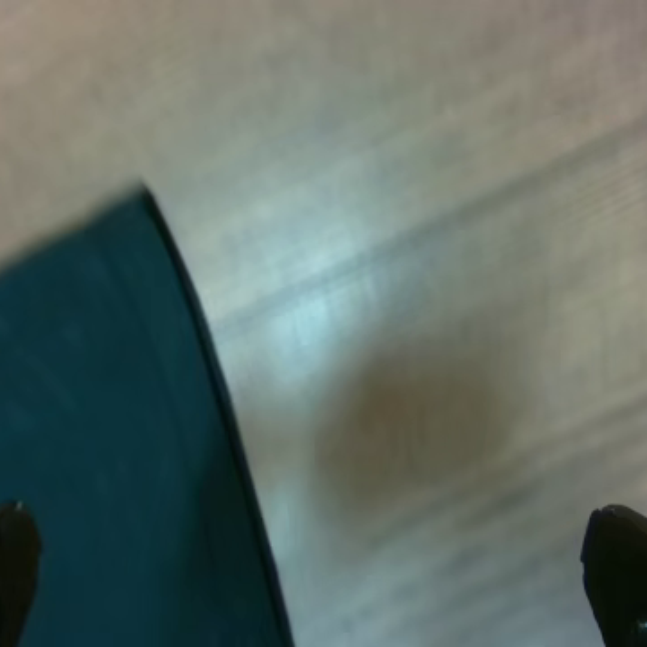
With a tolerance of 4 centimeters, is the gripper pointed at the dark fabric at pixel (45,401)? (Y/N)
N.
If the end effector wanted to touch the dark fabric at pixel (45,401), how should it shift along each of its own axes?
Left: 9.8 centimeters; down: 4.5 centimeters; forward: 11.0 centimeters.
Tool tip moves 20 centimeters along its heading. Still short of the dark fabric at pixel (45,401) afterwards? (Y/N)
N.
